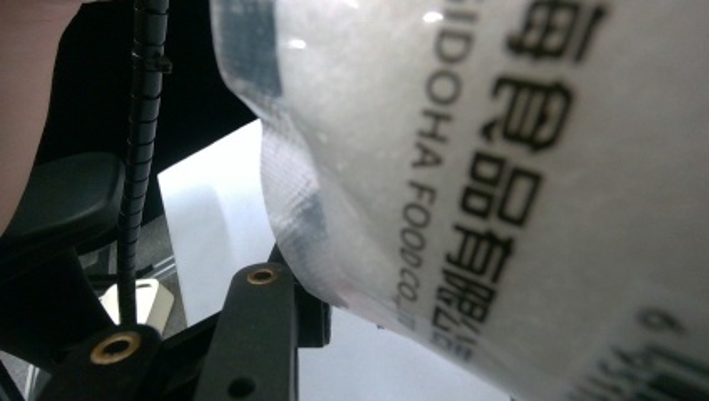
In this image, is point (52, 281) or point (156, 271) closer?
point (52, 281)

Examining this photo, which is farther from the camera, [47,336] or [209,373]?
[47,336]

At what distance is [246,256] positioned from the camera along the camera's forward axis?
277 mm

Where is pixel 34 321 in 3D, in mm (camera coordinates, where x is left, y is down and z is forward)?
(229, 87, 258)

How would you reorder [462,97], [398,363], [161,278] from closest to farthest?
[462,97] → [398,363] → [161,278]

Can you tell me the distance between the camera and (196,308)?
0.26 metres

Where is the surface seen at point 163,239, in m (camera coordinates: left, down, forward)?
(0.691, 0.144, 1.313)

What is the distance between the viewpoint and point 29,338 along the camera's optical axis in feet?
0.86

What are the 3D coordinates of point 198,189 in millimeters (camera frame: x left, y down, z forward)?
(149, -10, 347)

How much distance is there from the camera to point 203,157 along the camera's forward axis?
1.243 feet

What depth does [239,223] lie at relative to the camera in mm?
302

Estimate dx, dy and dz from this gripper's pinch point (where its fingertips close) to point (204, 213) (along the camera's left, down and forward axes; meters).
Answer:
(0.141, 0.005, 0.210)

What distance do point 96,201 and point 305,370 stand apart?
16.7cm

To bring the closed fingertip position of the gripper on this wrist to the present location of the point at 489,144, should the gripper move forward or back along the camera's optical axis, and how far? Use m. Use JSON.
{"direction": "back", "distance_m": 0.068}

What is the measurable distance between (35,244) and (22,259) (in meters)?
0.01

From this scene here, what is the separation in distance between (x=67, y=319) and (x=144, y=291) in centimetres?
94.6

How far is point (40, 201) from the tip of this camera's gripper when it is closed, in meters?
0.24

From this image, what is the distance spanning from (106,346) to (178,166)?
13.85 inches

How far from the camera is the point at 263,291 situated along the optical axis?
0.08m

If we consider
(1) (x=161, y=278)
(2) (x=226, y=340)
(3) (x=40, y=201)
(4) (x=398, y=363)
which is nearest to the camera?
(2) (x=226, y=340)

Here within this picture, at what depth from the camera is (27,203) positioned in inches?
8.99

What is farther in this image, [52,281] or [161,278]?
[161,278]

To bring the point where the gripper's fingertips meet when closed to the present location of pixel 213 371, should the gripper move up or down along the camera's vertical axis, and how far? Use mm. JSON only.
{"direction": "down", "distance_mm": 21}

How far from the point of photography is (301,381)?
0.673 ft

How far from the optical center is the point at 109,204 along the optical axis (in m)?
0.23

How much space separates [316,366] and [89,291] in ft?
0.65

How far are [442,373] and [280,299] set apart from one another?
143 mm
